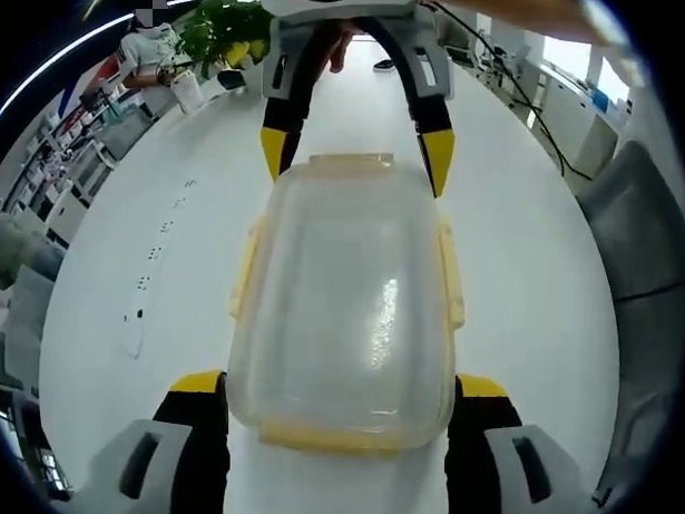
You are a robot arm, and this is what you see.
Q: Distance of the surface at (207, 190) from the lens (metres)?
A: about 0.281 metres
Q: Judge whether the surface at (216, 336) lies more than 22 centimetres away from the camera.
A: no
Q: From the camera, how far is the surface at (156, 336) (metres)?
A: about 0.180 metres
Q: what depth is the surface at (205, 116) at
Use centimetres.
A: about 47.0 centimetres
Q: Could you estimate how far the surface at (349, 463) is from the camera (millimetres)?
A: about 118 millimetres
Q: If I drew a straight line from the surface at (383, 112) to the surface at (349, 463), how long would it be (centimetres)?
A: about 44.5 centimetres
